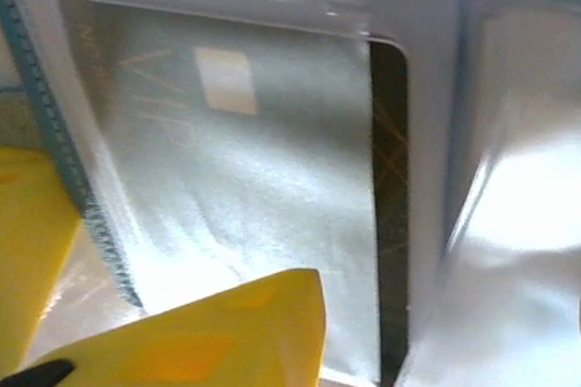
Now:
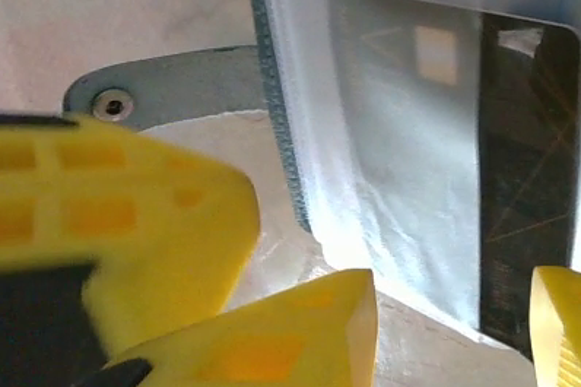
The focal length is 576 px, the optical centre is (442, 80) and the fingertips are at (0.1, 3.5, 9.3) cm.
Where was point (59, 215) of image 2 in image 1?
out of view
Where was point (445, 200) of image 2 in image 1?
[329, 253]
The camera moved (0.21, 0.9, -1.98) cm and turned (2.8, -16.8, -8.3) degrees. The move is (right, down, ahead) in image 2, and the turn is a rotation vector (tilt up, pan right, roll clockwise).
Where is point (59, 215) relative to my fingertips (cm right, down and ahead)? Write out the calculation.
Same point in image 1: out of view, so can't triangulate
Depth by eye ≈ 8.7 cm
Right of the camera = (x - centre x) * depth / focal length = (59 - 442) * 8.7 / 576 = -5.8 cm
Down from the camera = (y - centre y) * depth / focal length = (215 - 80) * 8.7 / 576 = 2.0 cm
Offset = (right, down, depth) - fingertips = (-5.8, 2.0, 8.7) - (0.1, 3.5, 9.3) = (-5.9, -1.5, -0.6) cm
Between the fingers? no
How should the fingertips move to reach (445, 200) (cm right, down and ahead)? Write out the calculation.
Same point in image 1: (329, 253)
Lens distortion: small
Without the rotation = (329, 253) rotated by (-2.8, 16.8, 8.3) degrees = (473, 274)
Shift in y = 274 - 200 = 74 px
Pixels from centre = 274 - 80 = 194 px
Depth = (focal length * move down - pixels from centre * move ahead) / shift = (576 * 0.9 - 194 * (-1.98)) / 74 = (518.4 - (-384.12)) / 74 = 902.52 / 74 = 12.2 cm
Right of the camera = (x - centre x) * depth / focal length = (445 - 442) * 12.2 / 576 = 0.1 cm
Down from the camera = (y - centre y) * depth / focal length = (200 - 80) * 12.2 / 576 = 2.5 cm
Offset = (right, down, depth) - fingertips = (0.1, 2.5, 12.2) - (0.1, 3.5, 9.3) = (0.0, -1.0, 2.9) cm
Between the fingers? no
